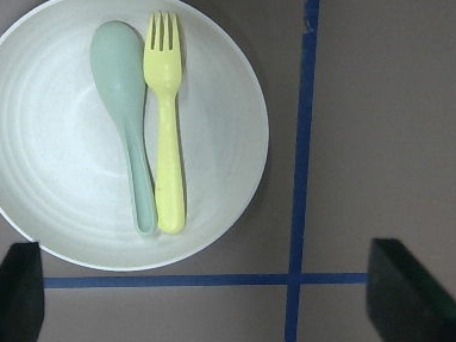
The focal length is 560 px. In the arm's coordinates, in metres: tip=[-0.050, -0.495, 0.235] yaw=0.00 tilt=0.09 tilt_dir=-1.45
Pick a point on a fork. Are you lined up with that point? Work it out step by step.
Fork: pixel (163, 43)
Where the gripper would land: (184, 76)
Gap right in the picture ≈ -0.014 m
Gap up in the picture ≈ 0.024 m
Picture right, in the arm's axes = (cos(yaw), sin(yaw)) = (cos(0.00), sin(0.00)) = (1.000, 0.000)
Picture up, in the arm's axes = (-sin(yaw), cos(yaw)) = (0.000, 1.000)
Move = gap right × picture right + gap up × picture up = -0.014 × (1.000, 0.000) + 0.024 × (0.000, 1.000) = (-0.014, 0.024) m
New position = tip + move = (-0.050, -0.495) + (-0.014, 0.024) = (-0.064, -0.471) m
Distance to move = √((-0.014)² + 0.024²) = 0.028 m
Lined up (within 0.02 m)? 0.028 ≥ 0.02, so no
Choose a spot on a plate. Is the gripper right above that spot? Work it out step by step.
Plate: pixel (48, 149)
Where the gripper would land: (184, 76)
Gap right in the picture ≈ -0.098 m
Gap up in the picture ≈ -0.054 m
Picture right, in the arm's axes = (cos(yaw), sin(yaw)) = (cos(0.00), sin(0.00)) = (1.000, 0.000)
Picture up, in the arm's axes = (-sin(yaw), cos(yaw)) = (0.000, 1.000)
Move = gap right × picture right + gap up × picture up = -0.098 × (1.000, 0.000) + (-0.054) × (0.000, 1.000) = (-0.098, -0.054) m
New position = tip + move = (-0.050, -0.495) + (-0.098, -0.054) = (-0.148, -0.549) m
Distance to move = √((-0.098)² + (-0.054)²) = 0.112 m
Lined up (within 0.02 m)? 0.112 ≥ 0.02, so no
